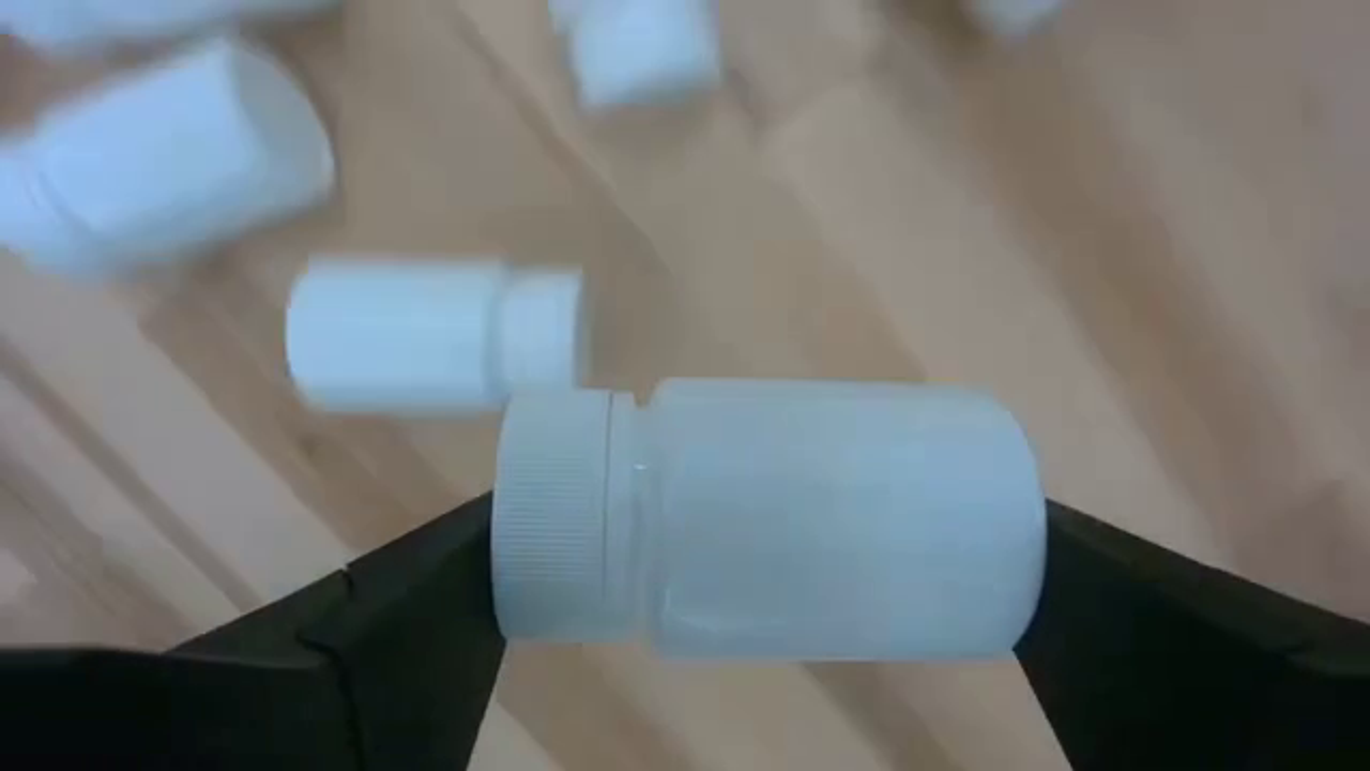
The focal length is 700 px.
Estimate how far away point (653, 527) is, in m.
0.086
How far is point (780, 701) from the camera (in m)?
0.234
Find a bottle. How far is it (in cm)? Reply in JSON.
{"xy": [743, 521], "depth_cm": 8.6}
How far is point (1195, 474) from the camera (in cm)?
21.8
